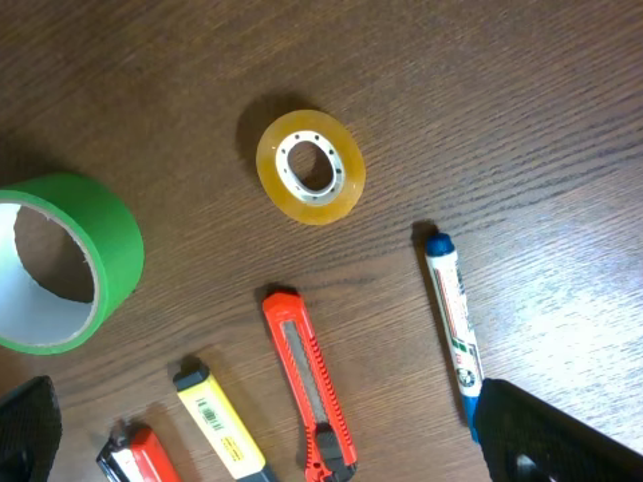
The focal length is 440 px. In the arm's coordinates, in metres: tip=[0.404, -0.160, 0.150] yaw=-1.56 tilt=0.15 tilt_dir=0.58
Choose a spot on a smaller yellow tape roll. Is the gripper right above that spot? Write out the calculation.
Smaller yellow tape roll: at (311, 206)
Spot straight below the gripper: (295, 219)
Error right in the image ≈ 0.008 m
Error up in the image ≈ 0.012 m
Image right, in the arm's axes = (cos(yaw), sin(yaw)) = (cos(-1.56), sin(-1.56)) = (0.011, -1.000)
Image up, in the arm's axes = (-sin(yaw), cos(yaw)) = (1.000, 0.011)
Move = error right * image right + error up * image up = 0.008 * (0.011, -1.000) + 0.012 * (1.000, 0.011) = (0.012, -0.008) m
New position = tip + move = (0.404, -0.160) + (0.012, -0.008) = (0.416, -0.168) m
Length of the move = sqrt(0.012^2 + (-0.008)^2) = 0.014 m
Lined up (within 0.02 m)? 0.014 < 0.02, so yes
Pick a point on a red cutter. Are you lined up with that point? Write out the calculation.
Red cutter: at (332, 457)
Spot straight below the gripper: (295, 219)
Error right in the image ≈ 0.027 m
Error up in the image ≈ -0.155 m
Image right, in the arm's axes = (cos(yaw), sin(yaw)) = (cos(-1.56), sin(-1.56)) = (0.011, -1.000)
Image up, in the arm's axes = (-sin(yaw), cos(yaw)) = (1.000, 0.011)
Move = error right * image right + error up * image up = 0.027 * (0.011, -1.000) + (-0.155) * (1.000, 0.011) = (-0.155, -0.029) m
New position = tip + move = (0.404, -0.160) + (-0.155, -0.029) = (0.249, -0.189) m
Length of the move = sqrt((-0.155)^2 + (-0.029)^2) = 0.158 m
Lined up (within 0.02 m)? 0.158 >= 0.02, so no
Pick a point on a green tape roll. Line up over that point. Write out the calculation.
Green tape roll: at (40, 323)
Spot straight below the gripper: (295, 219)
Error right in the image ≈ -0.143 m
Error up in the image ≈ -0.057 m
Image right, in the arm's axes = (cos(yaw), sin(yaw)) = (cos(-1.56), sin(-1.56)) = (0.011, -1.000)
Image up, in the arm's axes = (-sin(yaw), cos(yaw)) = (1.000, 0.011)
Move = error right * image right + error up * image up = -0.143 * (0.011, -1.000) + (-0.057) * (1.000, 0.011) = (-0.059, 0.142) m
New position = tip + move = (0.404, -0.160) + (-0.059, 0.142) = (0.345, -0.018) m
Length of the move = sqrt((-0.059)^2 + 0.142^2) = 0.154 m
Lined up already (within 0.02 m)? 0.154 >= 0.02, so no
